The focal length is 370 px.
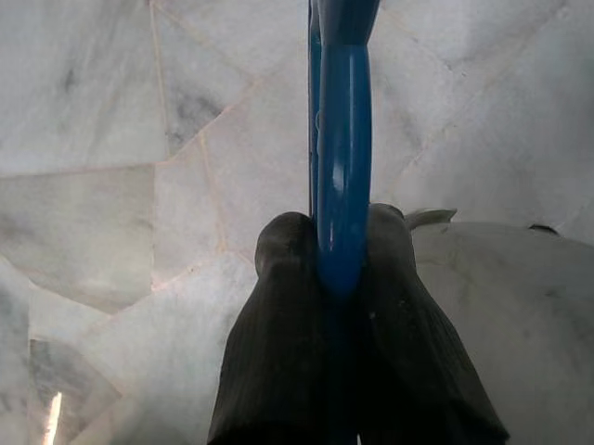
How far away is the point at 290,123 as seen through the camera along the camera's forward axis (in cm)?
60.6

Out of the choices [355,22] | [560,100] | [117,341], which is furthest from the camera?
[117,341]

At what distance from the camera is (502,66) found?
57.7 centimetres

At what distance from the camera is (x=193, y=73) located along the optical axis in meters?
0.610

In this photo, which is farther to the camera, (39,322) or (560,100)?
(39,322)

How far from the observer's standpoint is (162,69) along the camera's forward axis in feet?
2.012

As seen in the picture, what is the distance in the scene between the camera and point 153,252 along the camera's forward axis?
0.636 meters

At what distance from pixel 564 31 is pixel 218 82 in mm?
540

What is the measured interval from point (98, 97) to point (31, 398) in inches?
22.03

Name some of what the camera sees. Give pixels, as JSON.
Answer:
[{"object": "blue hanger", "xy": [343, 139]}]

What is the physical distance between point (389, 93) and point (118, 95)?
1.465 ft

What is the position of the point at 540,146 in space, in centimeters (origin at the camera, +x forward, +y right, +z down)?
(58.9, 38.0, -12.2)

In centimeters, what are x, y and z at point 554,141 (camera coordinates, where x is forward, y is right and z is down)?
(58.8, 40.1, -13.1)

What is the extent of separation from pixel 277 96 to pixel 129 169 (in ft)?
0.904

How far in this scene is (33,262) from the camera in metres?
0.658

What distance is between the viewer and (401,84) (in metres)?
0.590

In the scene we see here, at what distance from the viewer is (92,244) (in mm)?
646

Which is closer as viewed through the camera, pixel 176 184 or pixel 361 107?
pixel 361 107
